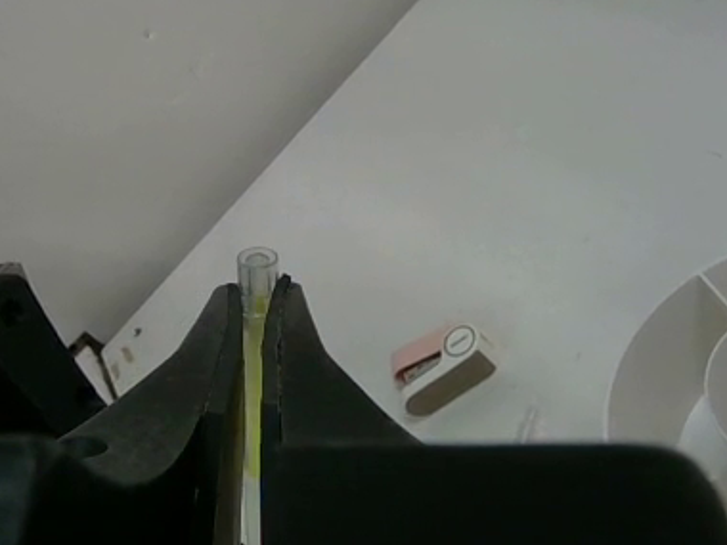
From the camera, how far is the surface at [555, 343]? around 17.8 inches
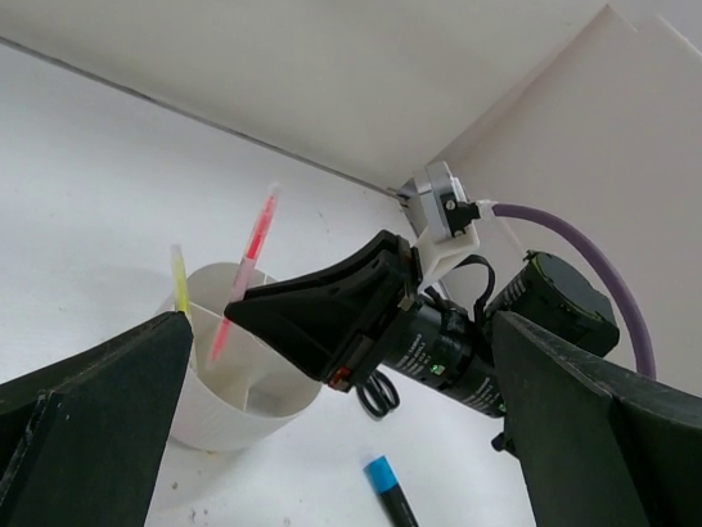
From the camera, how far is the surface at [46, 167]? around 19.3 inches
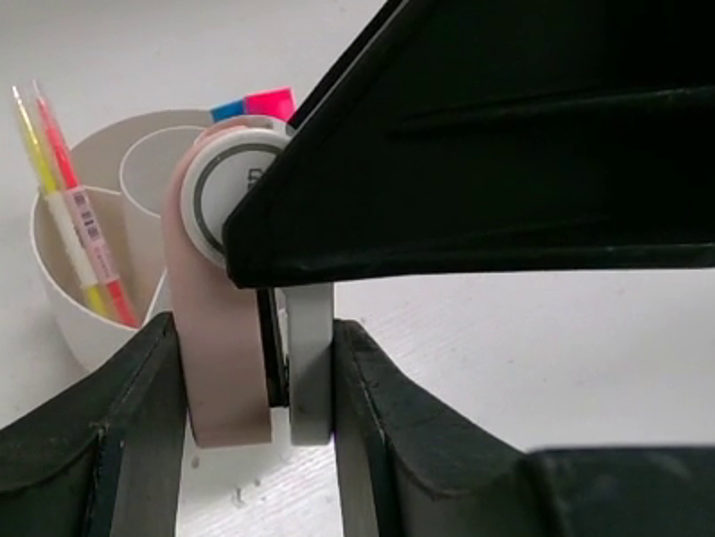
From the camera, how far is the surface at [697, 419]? around 16.4 inches
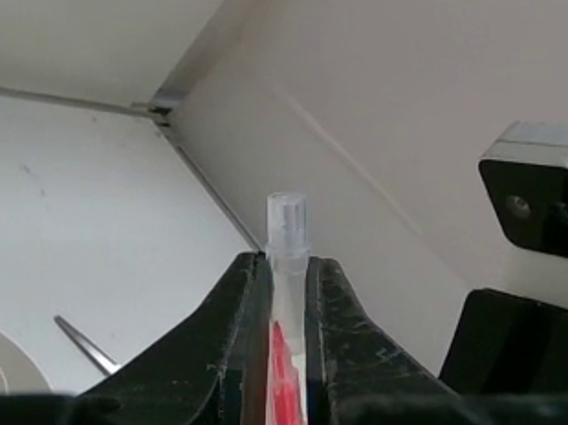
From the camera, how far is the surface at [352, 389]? around 3.2 inches
